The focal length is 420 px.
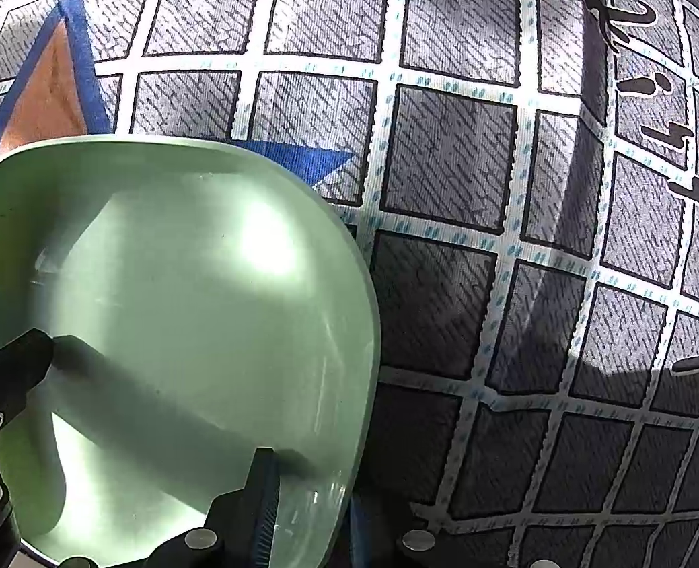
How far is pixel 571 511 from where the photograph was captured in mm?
134

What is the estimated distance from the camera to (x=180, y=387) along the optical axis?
128 millimetres

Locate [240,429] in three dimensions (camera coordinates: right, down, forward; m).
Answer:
(-0.035, 0.046, 0.124)

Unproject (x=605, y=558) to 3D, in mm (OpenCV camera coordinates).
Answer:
(126, 120, 136)

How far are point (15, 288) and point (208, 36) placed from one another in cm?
11.4

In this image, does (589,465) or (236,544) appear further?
(589,465)

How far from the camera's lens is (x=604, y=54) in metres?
0.114

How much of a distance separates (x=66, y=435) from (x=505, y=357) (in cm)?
16.2

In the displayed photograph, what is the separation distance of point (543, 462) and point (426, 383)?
5.8 cm

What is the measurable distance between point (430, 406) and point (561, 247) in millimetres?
69

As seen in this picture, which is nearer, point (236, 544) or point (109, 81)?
point (236, 544)

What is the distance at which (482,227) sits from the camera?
125 mm

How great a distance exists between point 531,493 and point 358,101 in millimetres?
152

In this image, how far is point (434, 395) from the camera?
0.132m

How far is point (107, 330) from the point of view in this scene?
0.129 metres

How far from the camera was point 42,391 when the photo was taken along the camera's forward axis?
0.403 ft

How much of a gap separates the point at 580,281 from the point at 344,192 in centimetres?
8.3

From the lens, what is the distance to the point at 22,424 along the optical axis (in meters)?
0.112

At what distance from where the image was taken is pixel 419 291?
0.128 m

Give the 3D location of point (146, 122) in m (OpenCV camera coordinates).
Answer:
(-0.069, -0.060, 0.127)
